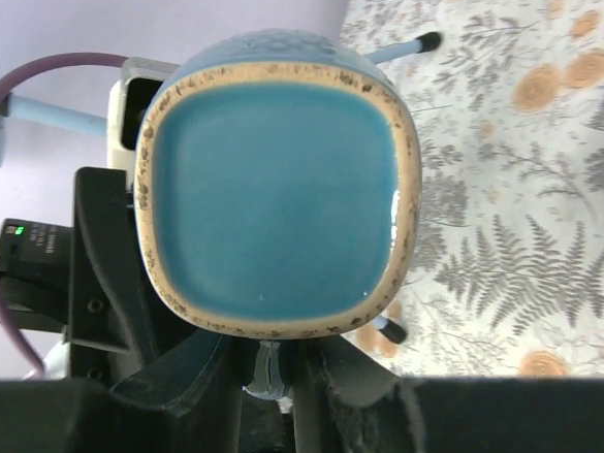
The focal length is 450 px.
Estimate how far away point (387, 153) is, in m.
0.074
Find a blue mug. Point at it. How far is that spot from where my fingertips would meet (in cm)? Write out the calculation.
Where the fingertips would meet: pixel (267, 302), depth ≈ 14.9 cm
Blue mug: pixel (279, 162), depth ≈ 7.4 cm
Forward = object depth − fingertip depth = 7.4 − 14.9 = -7.5 cm
Right of the fingertips ≈ 0.2 cm
Down from the fingertips ≈ -3.2 cm
Straight-line distance = √(forward² + right² + down²) = √((-7.5)² + 0.2² + (-3.2)²) = 8.2 cm
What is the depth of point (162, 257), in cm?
7.9
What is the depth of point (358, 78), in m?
0.070
